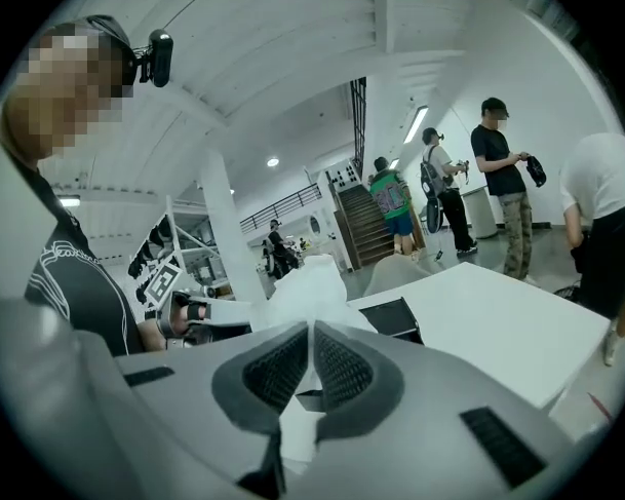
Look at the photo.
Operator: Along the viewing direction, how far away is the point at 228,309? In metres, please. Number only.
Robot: 0.17
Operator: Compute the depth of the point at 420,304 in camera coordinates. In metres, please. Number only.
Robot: 0.43
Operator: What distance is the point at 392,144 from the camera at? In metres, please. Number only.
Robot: 3.05
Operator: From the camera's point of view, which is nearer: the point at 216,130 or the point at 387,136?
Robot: point at 216,130
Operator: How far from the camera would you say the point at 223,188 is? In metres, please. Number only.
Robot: 1.54
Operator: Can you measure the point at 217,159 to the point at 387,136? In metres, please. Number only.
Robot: 3.26
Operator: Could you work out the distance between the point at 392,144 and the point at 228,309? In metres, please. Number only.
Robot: 4.39
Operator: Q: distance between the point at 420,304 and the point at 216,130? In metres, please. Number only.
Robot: 2.37
